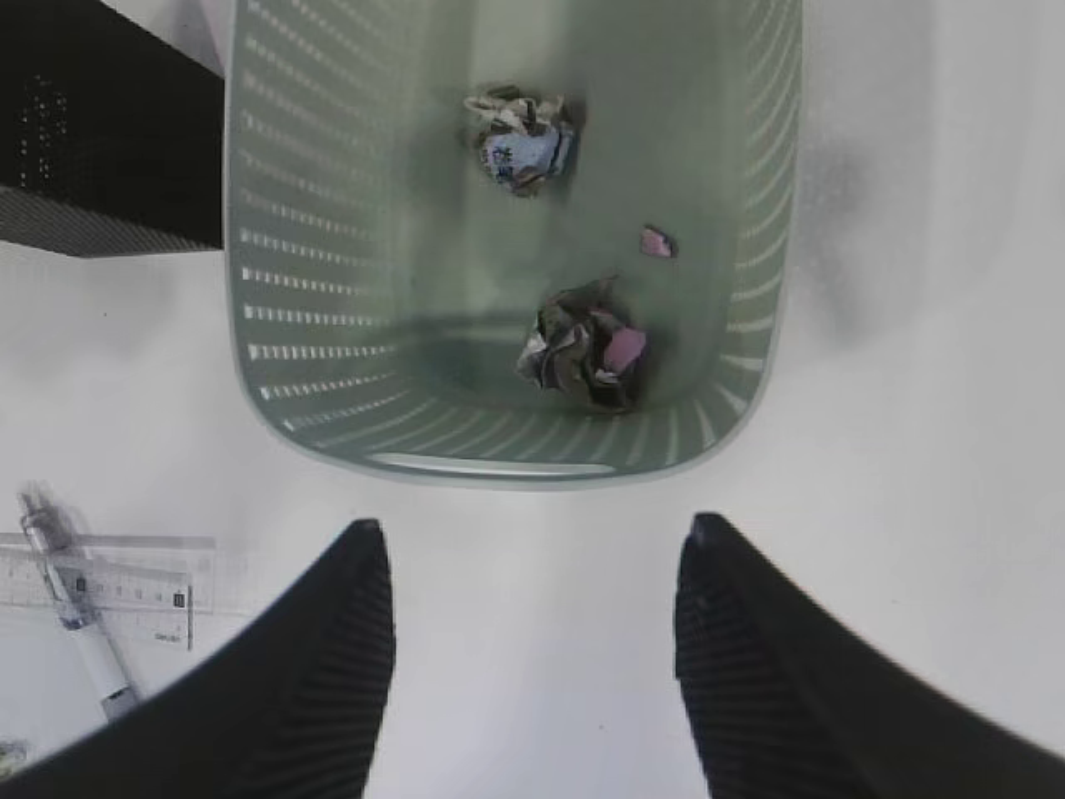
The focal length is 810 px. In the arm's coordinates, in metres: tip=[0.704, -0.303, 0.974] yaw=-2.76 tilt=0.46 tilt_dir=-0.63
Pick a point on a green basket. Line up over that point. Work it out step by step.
Green basket: at (390, 275)
Spot straight below the gripper: (623, 440)
Offset right in the picture ≈ -0.096 m
Offset up in the picture ≈ 0.054 m
Picture right, in the arm's axes = (cos(yaw), sin(yaw)) = (cos(-2.76), sin(-2.76)) = (-0.928, -0.372)
Picture up, in the arm's axes = (-sin(yaw), cos(yaw)) = (0.372, -0.928)
Move = offset right × picture right + offset up × picture up = -0.096 × (-0.928, -0.372) + 0.054 × (0.372, -0.928) = (0.109, -0.014) m
Target = tip + move = (0.704, -0.303) + (0.109, -0.014) = (0.813, -0.317) m
Length of the move = √(0.109² + (-0.014)²) = 0.110 m
Lined up before the move (within 0.02 m)? 0.110 ≥ 0.02, so no
